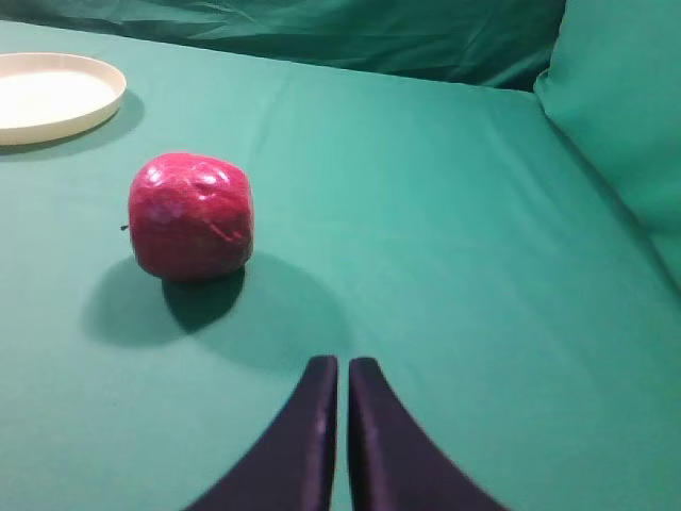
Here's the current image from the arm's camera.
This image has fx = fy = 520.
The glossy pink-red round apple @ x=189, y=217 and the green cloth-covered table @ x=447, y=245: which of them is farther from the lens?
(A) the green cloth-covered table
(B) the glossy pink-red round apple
A
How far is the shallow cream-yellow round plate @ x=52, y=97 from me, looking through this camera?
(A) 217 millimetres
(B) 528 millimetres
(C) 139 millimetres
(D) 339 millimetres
B
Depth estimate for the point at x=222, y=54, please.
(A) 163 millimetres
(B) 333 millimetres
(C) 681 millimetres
C
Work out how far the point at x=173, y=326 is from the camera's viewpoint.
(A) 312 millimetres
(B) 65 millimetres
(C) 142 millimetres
A
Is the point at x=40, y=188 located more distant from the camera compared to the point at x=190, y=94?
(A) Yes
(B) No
B
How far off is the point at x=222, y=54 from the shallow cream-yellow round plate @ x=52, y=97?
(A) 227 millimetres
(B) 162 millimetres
A
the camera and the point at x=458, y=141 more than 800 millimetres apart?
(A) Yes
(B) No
B
